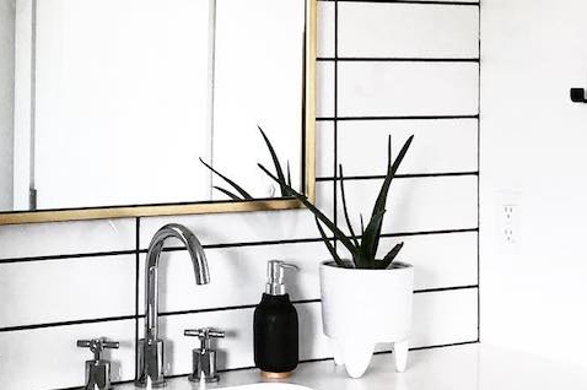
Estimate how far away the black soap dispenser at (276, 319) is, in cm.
212.9
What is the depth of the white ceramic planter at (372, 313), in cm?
210.4
